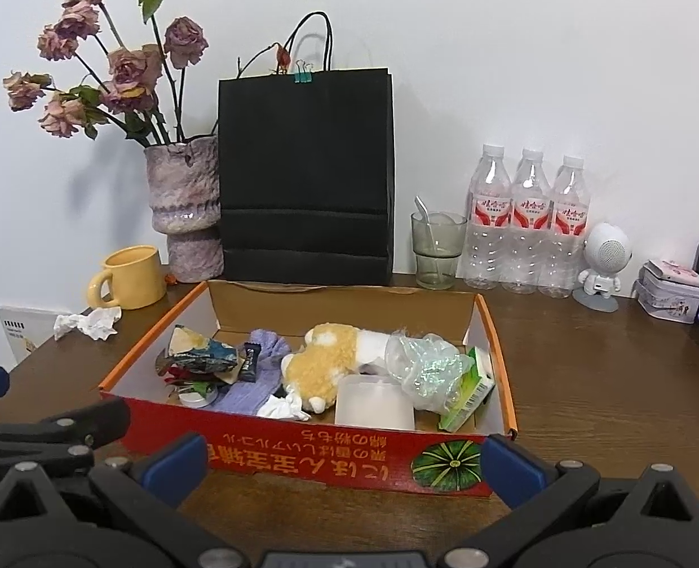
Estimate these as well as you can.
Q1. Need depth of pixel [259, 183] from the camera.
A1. 592 millimeters

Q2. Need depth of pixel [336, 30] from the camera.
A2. 582 millimeters

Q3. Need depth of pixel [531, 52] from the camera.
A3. 532 millimeters

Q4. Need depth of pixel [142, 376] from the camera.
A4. 359 millimeters

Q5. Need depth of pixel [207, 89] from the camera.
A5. 657 millimeters

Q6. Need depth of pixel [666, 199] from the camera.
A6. 560 millimeters

